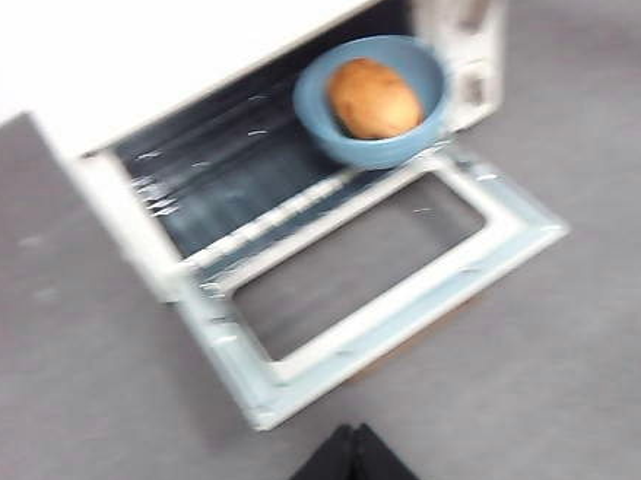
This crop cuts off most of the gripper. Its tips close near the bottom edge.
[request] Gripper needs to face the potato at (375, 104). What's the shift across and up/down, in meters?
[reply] 0.017 metres to the right, 0.042 metres up.
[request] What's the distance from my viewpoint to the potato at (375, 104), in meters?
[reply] 0.527 metres.
